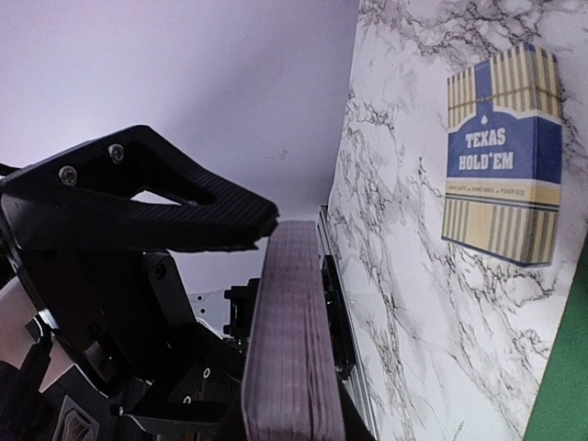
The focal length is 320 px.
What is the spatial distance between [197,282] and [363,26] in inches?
23.26

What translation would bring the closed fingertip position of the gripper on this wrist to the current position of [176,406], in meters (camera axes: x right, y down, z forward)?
(-0.051, 0.034, 0.028)

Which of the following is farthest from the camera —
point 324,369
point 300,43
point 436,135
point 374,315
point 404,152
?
point 300,43

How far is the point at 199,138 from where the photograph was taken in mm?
508

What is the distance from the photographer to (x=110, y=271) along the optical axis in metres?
0.119

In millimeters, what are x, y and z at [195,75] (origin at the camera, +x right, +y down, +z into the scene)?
(-143, -222, 447)

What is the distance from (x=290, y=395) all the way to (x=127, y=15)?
532mm

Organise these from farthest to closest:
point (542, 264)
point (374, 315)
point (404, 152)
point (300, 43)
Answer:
point (300, 43), point (374, 315), point (404, 152), point (542, 264)

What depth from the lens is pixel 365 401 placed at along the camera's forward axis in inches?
11.48

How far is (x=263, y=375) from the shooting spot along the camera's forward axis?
68 mm

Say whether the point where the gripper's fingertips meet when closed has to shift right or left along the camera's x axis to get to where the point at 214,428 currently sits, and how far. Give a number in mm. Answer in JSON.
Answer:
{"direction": "left", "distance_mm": 32}

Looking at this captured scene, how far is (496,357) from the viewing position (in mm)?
123

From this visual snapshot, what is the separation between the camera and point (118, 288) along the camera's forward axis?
0.124 m

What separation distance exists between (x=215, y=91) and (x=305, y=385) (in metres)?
0.478

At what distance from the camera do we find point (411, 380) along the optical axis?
0.207 m

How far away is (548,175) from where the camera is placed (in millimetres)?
93

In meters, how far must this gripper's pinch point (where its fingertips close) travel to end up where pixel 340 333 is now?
0.312

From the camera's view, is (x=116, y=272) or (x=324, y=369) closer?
(x=324, y=369)

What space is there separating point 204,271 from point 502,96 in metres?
0.638

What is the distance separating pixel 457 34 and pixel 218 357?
23.8cm

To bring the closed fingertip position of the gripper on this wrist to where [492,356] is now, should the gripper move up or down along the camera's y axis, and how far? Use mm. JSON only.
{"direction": "down", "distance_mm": 18}

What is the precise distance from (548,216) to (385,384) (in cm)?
21.8

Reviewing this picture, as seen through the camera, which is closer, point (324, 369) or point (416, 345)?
point (324, 369)

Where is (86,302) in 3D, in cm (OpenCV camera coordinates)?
(-7.8, 3.3, 10.3)

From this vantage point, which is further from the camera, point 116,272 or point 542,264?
point 116,272

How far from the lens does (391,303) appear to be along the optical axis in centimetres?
26.1

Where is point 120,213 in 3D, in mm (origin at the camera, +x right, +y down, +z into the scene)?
(-41, -1, 71)
